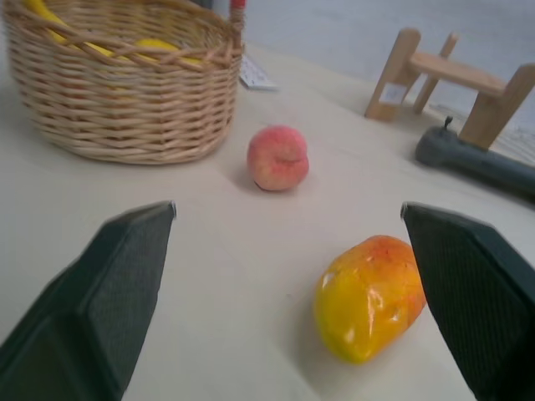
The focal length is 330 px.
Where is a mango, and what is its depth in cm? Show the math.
Pixel: (370, 298)
Opposite edges: (338, 258), (399, 335)
Size in the image = sqrt((399 - 338)**2 + (335 - 258)**2) = 98 px
Physical size ~ 5.6 cm
Depth = focal length * physical size / size in the image = 330 * 5.6 / 98 = 18.9 cm
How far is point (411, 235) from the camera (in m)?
0.098
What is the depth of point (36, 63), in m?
0.255
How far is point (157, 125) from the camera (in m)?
0.283
